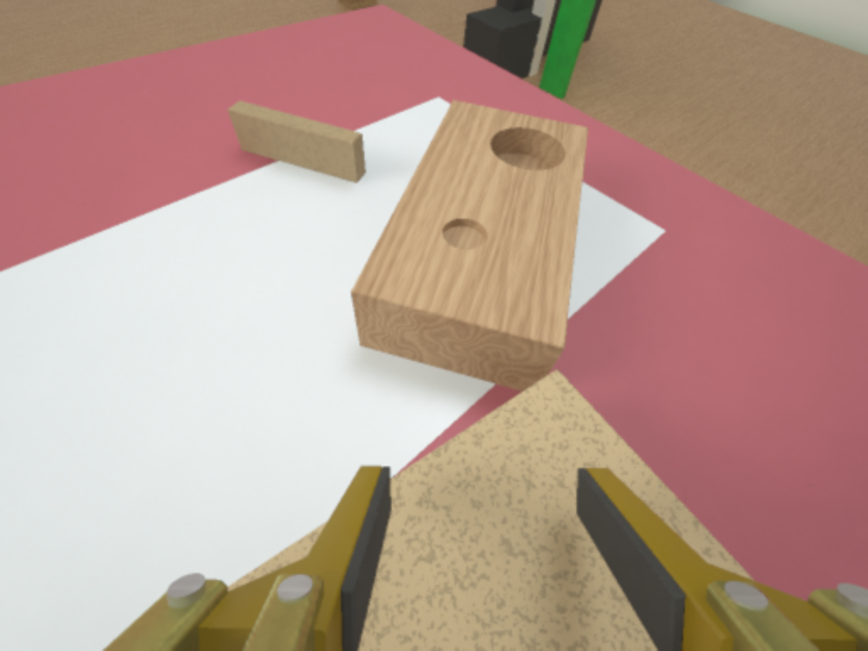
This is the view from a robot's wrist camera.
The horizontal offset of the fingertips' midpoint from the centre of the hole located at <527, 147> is 18.1cm.
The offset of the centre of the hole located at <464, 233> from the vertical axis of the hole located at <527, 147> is 7.9cm.
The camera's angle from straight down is 35°.
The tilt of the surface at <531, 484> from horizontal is 0°.
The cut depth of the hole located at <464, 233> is 0.5cm.
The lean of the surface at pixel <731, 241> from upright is 90°.
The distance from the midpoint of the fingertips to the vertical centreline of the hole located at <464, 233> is 10.7cm.
